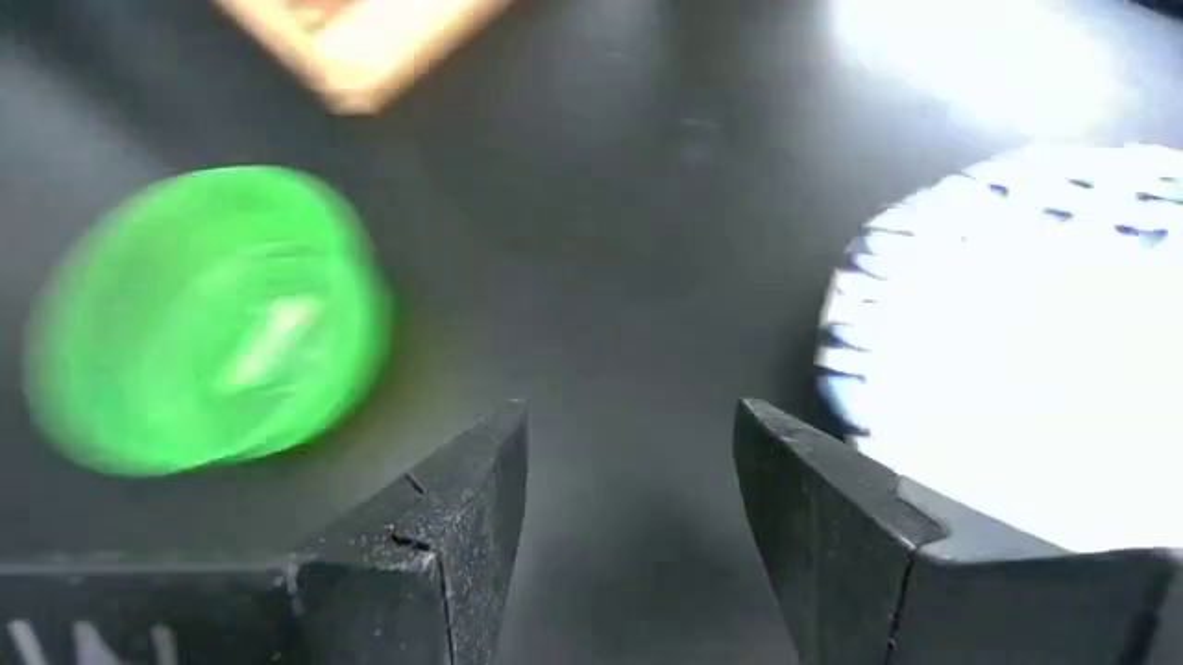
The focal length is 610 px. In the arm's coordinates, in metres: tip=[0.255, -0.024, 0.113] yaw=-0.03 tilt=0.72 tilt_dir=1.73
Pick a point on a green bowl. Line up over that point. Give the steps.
Green bowl: pixel (215, 313)
Spot straight below the gripper: (674, 490)
Gap right in the picture ≈ -0.190 m
Gap up in the picture ≈ 0.074 m
Picture right, in the arm's axes = (cos(yaw), sin(yaw)) = (cos(-0.03), sin(-0.03)) = (1.000, -0.030)
Picture up, in the arm's axes = (-sin(yaw), cos(yaw)) = (0.030, 1.000)
Move = gap right × picture right + gap up × picture up = -0.190 × (1.000, -0.030) + 0.074 × (0.030, 1.000) = (-0.188, 0.080) m
New position = tip + move = (0.255, -0.024) + (-0.188, 0.080) = (0.067, 0.056) m
Length of the move = √((-0.188)² + 0.080²) = 0.204 m
Lined up before the move (within 0.02 m)? 0.204 ≥ 0.02, so no
